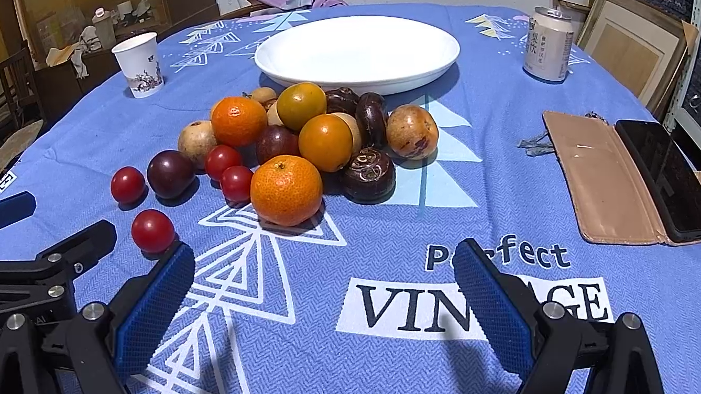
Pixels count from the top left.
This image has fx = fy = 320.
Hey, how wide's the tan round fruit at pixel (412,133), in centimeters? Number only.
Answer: 4.0
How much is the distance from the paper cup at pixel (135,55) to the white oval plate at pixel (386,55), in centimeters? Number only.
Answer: 34.9
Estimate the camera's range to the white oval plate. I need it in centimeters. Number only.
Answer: 41.5
